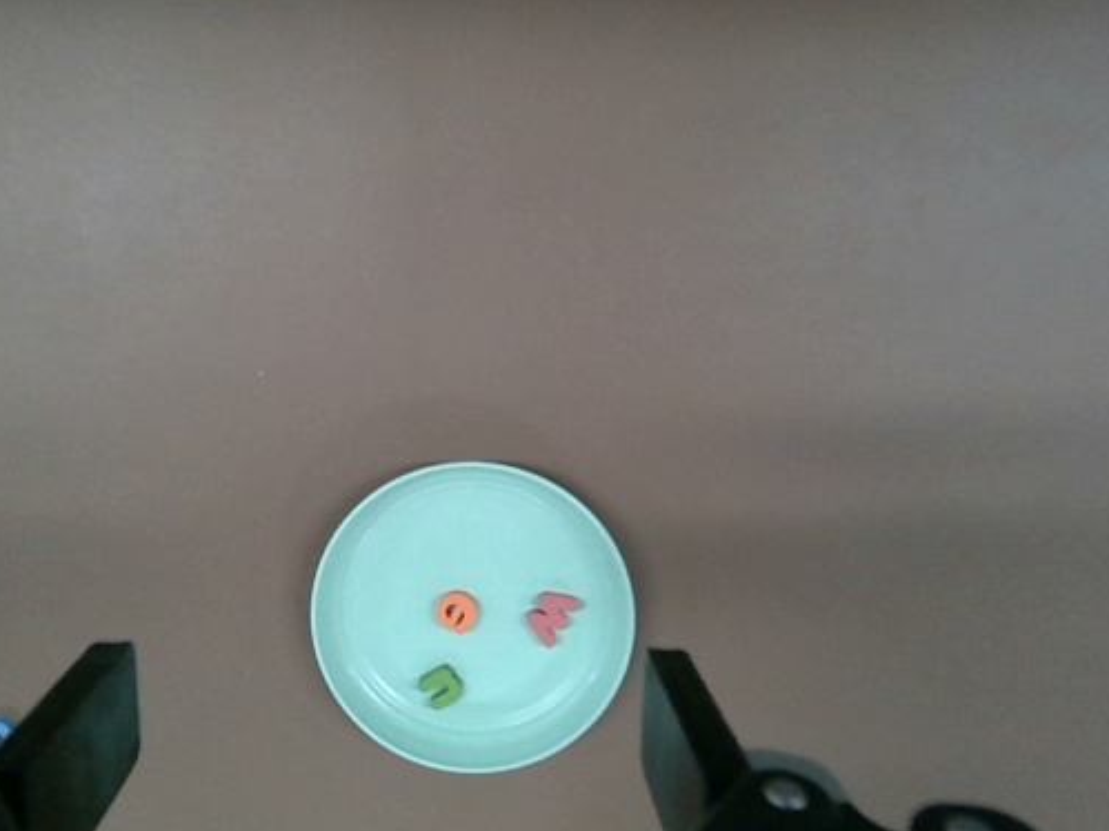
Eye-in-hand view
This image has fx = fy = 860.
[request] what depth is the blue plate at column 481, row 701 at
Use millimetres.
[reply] 549
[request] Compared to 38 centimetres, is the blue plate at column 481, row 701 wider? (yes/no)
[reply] no
